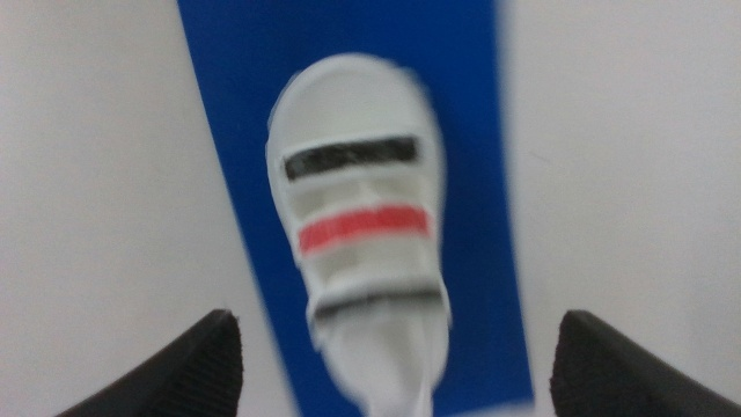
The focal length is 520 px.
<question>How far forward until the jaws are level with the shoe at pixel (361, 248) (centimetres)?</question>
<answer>5.7</answer>
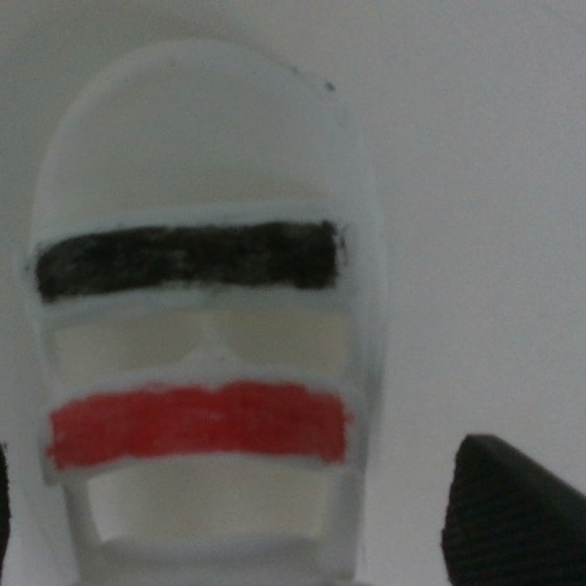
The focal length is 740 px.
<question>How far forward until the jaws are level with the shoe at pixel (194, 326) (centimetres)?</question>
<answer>0.8</answer>
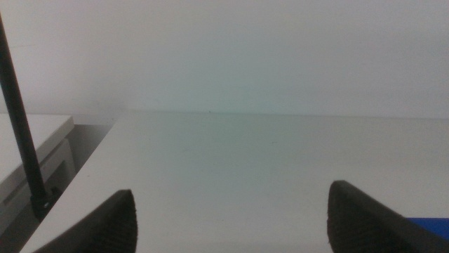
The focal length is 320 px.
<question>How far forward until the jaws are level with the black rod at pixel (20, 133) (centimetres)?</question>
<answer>30.6</answer>
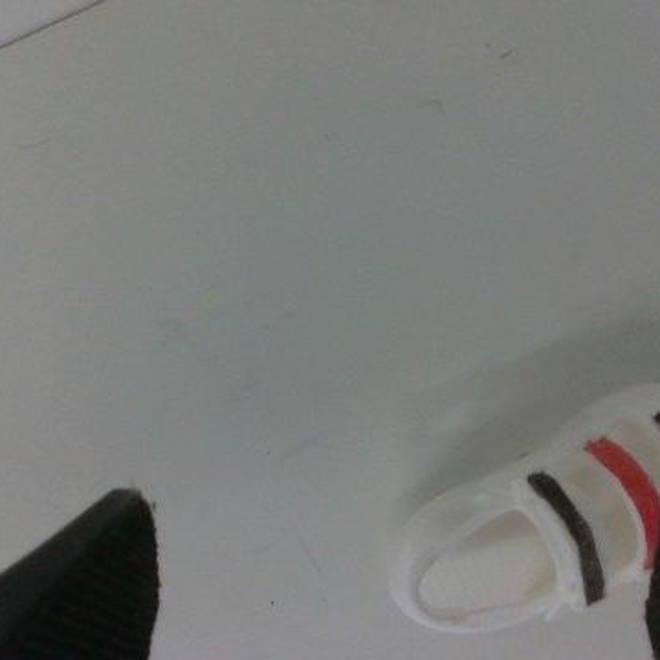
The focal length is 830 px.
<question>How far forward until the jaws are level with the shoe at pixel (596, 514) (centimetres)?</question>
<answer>11.8</answer>
